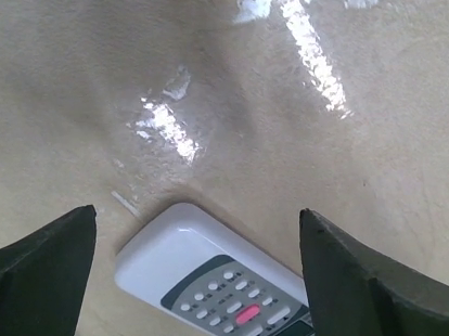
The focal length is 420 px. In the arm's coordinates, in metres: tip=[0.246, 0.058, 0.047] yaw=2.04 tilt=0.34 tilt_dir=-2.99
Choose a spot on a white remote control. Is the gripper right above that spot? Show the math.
White remote control: pixel (187, 265)
Spot straight below the gripper: (189, 158)
Error right in the picture ≈ -0.003 m
Error up in the picture ≈ -0.046 m
Picture right, in the arm's axes = (cos(yaw), sin(yaw)) = (cos(2.04), sin(2.04)) = (-0.452, 0.892)
Picture up, in the arm's axes = (-sin(yaw), cos(yaw)) = (-0.892, -0.452)
Move = error right · picture right + error up · picture up = -0.003 · (-0.452, 0.892) + (-0.046) · (-0.892, -0.452) = (0.042, 0.018) m
New position = tip + move = (0.246, 0.058) + (0.042, 0.018) = (0.288, 0.076) m
Distance to move = √(0.042² + 0.018²) = 0.046 m
Lined up (within 0.02 m)? 0.046 ≥ 0.02, so no
